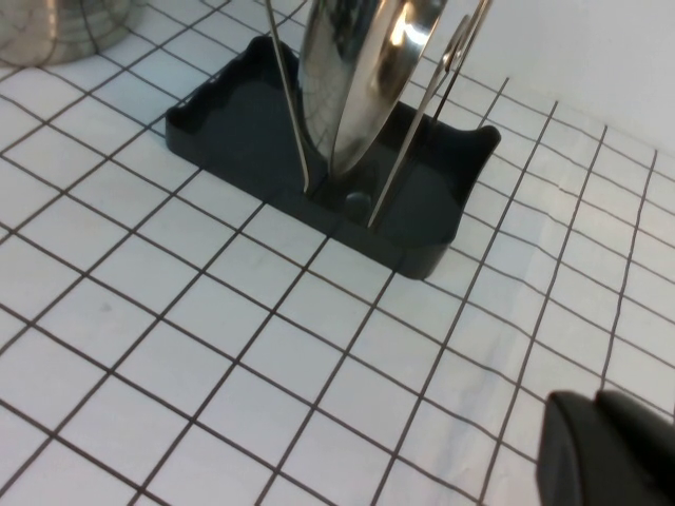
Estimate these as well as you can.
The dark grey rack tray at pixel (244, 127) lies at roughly 46 cm from the camera.
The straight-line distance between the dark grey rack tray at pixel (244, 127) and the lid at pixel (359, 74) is 17 cm.
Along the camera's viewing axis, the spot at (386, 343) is 38 cm out.
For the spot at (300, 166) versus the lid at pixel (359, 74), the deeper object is the spot at (300, 166).
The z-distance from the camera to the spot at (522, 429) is 37 cm.
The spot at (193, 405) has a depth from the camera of 33 cm.
